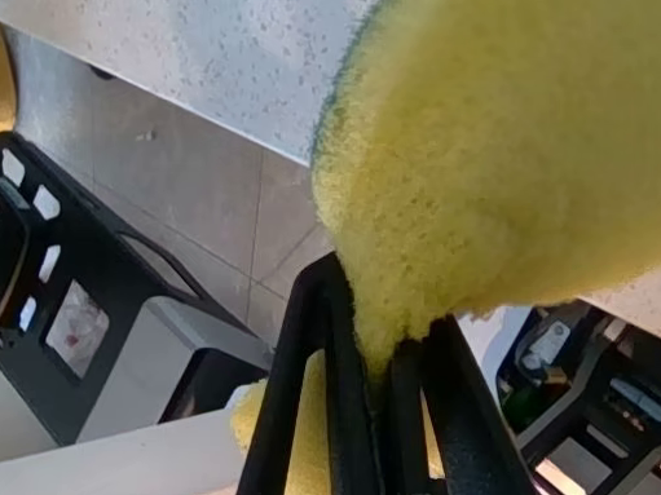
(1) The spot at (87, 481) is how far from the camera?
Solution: 32 centimetres.
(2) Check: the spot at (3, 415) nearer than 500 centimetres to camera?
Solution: Yes.
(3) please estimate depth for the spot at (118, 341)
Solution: 53 centimetres.
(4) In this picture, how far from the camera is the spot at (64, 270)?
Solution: 57 centimetres.
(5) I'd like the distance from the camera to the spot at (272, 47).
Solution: 38 centimetres.
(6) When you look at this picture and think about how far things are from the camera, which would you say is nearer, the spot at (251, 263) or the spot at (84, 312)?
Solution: The spot at (84, 312).
